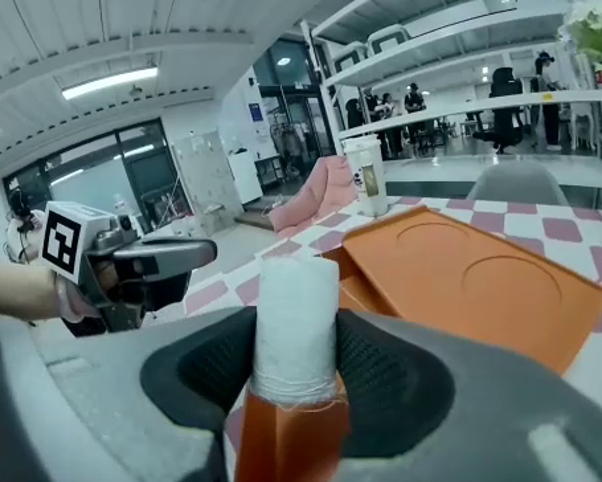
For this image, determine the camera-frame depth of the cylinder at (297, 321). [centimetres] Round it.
approximately 9 centimetres

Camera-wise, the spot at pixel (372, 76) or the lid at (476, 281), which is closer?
the lid at (476, 281)

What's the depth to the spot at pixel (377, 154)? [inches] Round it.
approximately 16 inches

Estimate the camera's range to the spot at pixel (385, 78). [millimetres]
approximately 1373 millimetres

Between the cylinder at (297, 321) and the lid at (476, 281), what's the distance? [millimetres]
approximately 154 millimetres

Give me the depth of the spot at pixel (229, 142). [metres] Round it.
approximately 3.91 metres

